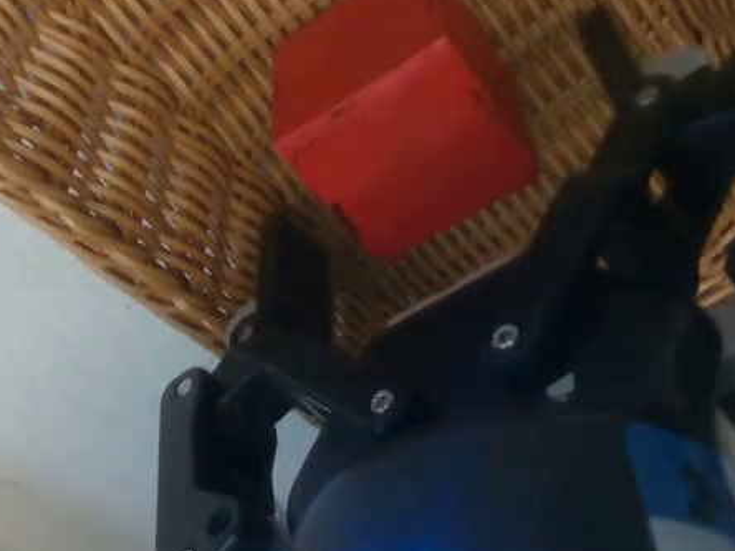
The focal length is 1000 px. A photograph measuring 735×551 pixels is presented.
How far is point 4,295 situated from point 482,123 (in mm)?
193

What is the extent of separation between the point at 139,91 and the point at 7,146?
0.156 ft

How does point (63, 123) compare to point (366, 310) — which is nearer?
point (63, 123)

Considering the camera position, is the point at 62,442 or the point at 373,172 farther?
the point at 62,442

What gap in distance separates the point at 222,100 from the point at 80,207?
6.0 cm

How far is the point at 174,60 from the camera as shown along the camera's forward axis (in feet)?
0.91

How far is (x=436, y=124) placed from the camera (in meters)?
0.23

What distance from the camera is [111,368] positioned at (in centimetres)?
37.5

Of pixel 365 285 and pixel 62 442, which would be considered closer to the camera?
pixel 365 285

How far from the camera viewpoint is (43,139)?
245 millimetres

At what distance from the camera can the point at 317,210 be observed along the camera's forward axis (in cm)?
31.3

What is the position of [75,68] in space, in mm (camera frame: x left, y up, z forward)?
(76, 54, 261)

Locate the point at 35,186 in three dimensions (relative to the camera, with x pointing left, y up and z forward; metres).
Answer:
(0.080, 0.022, 0.240)

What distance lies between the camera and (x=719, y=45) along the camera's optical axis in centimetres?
28.4

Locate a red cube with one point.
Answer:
(399,121)

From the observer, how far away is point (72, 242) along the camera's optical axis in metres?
0.25

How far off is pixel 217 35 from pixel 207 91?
0.67 inches

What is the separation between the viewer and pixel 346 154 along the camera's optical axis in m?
0.24
